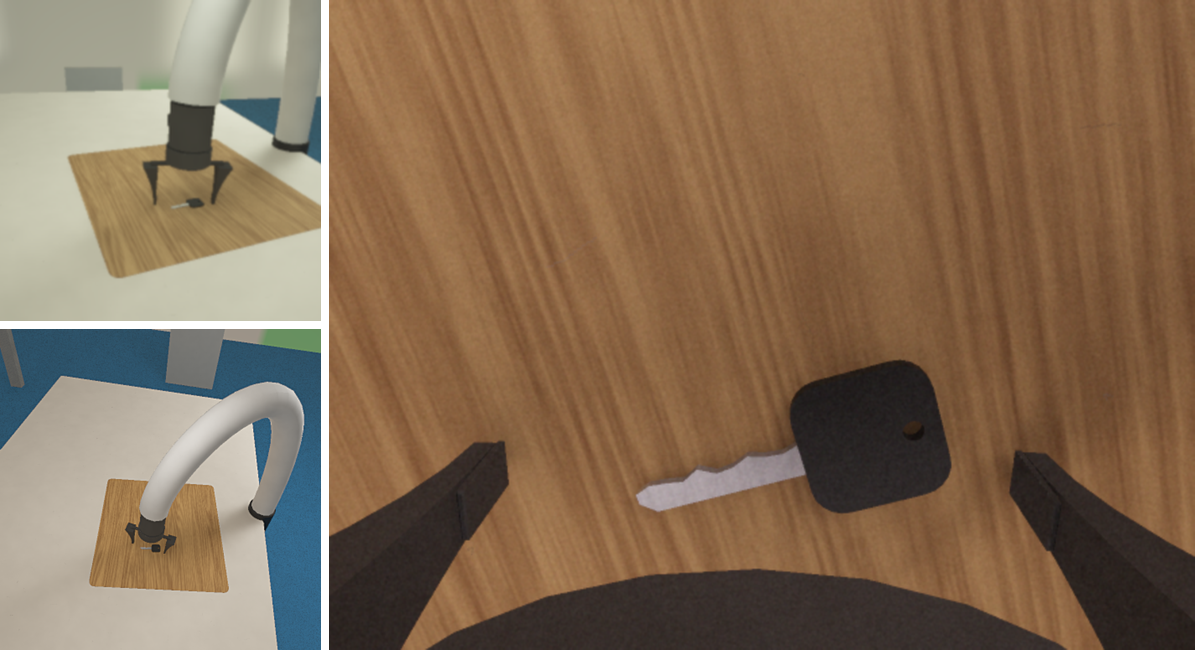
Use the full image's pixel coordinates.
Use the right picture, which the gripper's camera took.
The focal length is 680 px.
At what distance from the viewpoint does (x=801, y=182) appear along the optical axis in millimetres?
116

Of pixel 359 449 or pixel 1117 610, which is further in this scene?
pixel 359 449

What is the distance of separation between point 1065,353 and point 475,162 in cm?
11.0

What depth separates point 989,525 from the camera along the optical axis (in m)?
0.133

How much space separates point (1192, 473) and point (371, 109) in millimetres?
163

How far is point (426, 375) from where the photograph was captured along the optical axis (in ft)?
0.419

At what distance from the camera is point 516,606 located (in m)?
0.142

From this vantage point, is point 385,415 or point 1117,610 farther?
point 385,415

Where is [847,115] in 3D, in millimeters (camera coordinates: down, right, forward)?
(-35, 14, 112)

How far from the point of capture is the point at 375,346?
127 millimetres

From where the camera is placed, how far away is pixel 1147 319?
4.75 inches

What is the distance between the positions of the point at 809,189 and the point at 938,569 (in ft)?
0.264

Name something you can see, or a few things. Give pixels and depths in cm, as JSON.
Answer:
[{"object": "key", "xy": [839, 446], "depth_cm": 12.6}]

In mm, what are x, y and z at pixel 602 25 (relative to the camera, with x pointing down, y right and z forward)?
(-49, -26, 110)

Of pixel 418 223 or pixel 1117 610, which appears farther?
pixel 418 223

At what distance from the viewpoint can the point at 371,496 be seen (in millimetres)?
136

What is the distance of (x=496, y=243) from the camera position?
4.74 inches

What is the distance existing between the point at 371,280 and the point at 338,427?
3.1 centimetres
